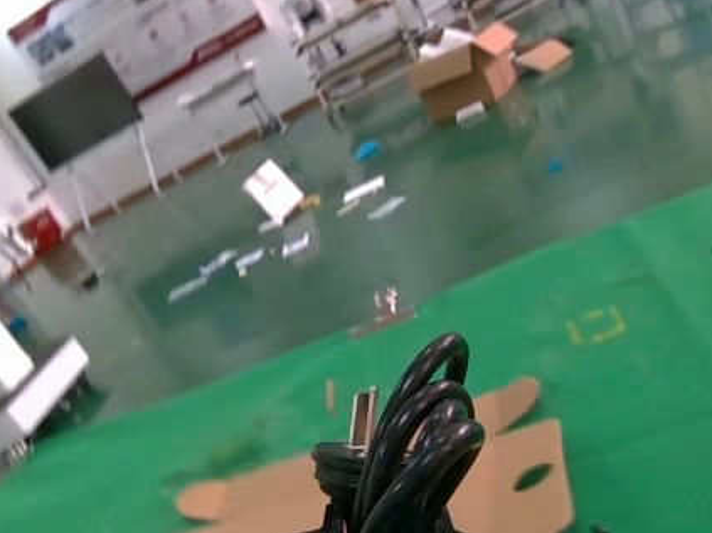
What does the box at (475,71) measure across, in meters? 0.37 meters.
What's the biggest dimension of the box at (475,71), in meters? 0.63 meters.
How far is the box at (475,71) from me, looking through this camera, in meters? 3.97 meters.
